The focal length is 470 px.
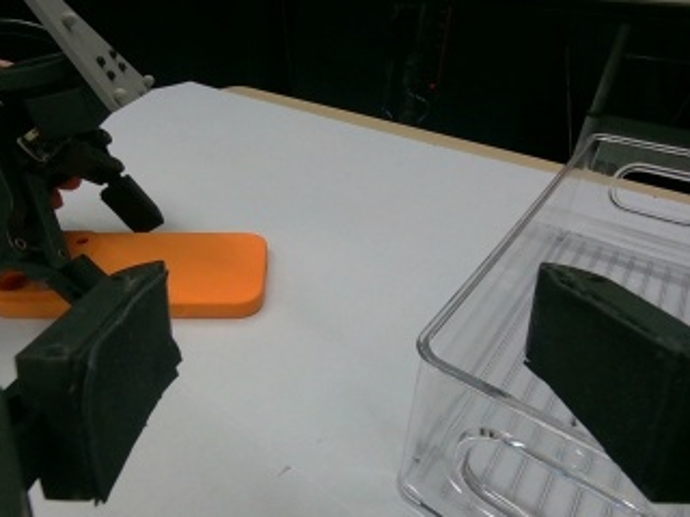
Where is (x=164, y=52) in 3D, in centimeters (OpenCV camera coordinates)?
(-52.9, -60.5, 133.2)

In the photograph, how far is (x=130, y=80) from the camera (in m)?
0.21

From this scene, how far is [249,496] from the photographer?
173 mm

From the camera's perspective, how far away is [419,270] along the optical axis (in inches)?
12.03

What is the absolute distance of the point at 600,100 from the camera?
149.6 centimetres

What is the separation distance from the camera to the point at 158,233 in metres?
0.30

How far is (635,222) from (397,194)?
0.17 metres

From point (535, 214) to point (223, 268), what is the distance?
0.17 meters

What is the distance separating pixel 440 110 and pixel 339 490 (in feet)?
6.91

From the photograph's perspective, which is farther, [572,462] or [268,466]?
[268,466]

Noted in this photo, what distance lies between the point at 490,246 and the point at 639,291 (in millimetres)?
91

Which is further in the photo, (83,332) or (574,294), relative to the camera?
(574,294)

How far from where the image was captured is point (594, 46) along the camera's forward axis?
5.241 ft

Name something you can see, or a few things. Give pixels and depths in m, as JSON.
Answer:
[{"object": "case", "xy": [180, 272], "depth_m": 0.267}]

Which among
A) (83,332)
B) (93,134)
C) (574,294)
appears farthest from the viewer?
(93,134)

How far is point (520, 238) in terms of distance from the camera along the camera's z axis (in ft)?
0.69

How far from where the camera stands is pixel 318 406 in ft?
0.69

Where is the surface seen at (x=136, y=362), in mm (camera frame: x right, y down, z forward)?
(-34, 17, 74)
